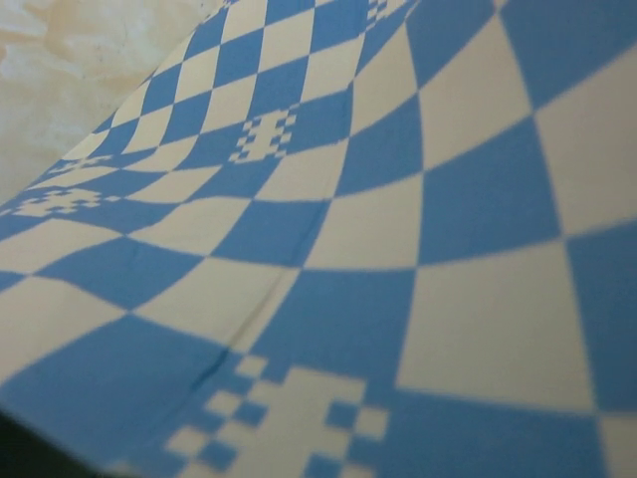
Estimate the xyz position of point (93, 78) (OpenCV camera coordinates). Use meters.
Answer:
(-0.082, -0.058, 0.137)

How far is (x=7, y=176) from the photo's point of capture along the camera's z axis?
119mm

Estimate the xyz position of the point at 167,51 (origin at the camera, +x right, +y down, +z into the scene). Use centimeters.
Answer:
(-6.3, -7.6, 15.5)

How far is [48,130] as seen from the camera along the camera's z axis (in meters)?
0.127

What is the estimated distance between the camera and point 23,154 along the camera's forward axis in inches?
4.79

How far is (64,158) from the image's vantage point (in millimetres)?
128

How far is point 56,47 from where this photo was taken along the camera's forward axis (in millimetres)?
131

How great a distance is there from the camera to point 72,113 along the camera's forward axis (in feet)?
0.432

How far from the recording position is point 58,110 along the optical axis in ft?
0.424

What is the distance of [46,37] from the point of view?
0.426 ft

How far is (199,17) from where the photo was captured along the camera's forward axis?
0.543ft

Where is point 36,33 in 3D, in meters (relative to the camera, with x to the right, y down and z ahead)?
(-0.096, -0.069, 0.128)
